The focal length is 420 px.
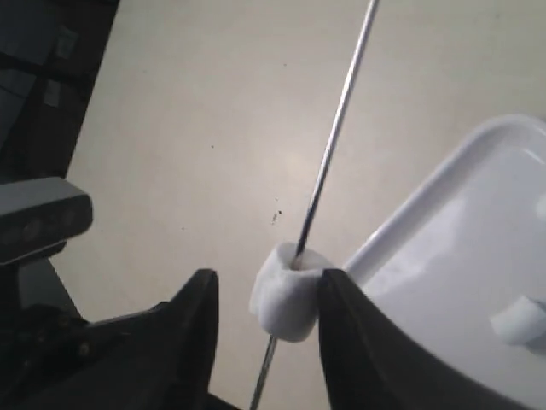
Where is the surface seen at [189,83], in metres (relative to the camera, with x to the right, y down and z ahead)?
(-0.109, -0.138, 0.561)

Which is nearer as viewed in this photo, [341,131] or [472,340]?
[472,340]

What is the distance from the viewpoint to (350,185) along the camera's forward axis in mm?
355

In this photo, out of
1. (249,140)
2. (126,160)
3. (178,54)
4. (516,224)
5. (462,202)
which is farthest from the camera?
(126,160)

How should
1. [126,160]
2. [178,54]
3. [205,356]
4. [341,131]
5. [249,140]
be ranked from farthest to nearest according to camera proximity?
1. [126,160]
2. [178,54]
3. [249,140]
4. [341,131]
5. [205,356]

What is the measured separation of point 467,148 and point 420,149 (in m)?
0.039

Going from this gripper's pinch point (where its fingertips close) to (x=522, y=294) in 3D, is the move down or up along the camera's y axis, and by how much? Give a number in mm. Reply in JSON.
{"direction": "down", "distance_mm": 32}

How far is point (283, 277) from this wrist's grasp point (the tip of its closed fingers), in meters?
0.007

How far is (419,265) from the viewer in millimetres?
299

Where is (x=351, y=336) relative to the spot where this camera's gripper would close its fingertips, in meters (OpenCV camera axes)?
(0.017, -0.001, -0.034)

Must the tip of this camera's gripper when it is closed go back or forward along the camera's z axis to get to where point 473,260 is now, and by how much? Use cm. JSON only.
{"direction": "forward", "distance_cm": 15.5}

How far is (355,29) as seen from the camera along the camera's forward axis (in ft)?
1.241

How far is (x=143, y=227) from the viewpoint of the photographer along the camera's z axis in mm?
585

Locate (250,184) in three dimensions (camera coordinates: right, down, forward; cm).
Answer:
(-2.3, -0.3, 44.3)

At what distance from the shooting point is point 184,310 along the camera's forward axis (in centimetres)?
9.1

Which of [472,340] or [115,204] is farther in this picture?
[115,204]

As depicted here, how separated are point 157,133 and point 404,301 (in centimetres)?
42.6

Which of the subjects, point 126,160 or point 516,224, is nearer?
point 516,224

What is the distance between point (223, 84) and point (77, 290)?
44.3 centimetres

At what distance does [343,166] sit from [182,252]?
0.803 feet

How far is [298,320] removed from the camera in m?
0.124

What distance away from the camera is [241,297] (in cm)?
42.4

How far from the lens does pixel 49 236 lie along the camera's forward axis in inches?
7.06

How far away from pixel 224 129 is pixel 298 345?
252 millimetres

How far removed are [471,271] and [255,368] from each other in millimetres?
220

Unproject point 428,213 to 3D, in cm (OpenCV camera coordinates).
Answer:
(11.1, 1.8, 30.0)

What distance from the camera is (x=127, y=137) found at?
666 mm
